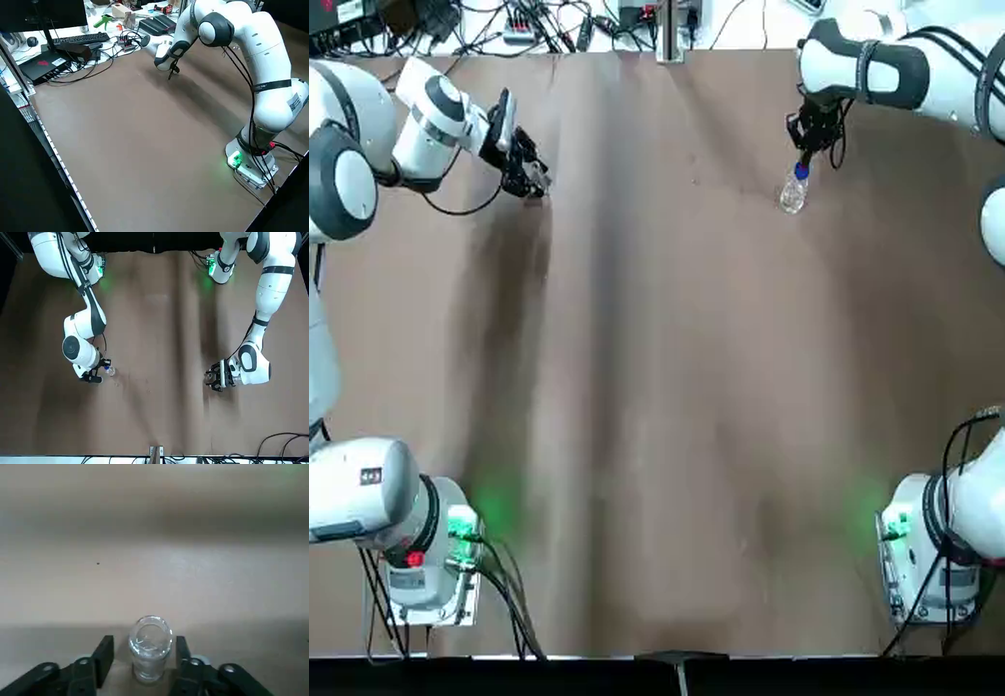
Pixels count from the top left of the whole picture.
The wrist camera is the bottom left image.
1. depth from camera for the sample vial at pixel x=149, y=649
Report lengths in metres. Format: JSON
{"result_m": 0.122}
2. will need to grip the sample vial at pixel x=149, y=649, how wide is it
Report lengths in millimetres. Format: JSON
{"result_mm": 27}
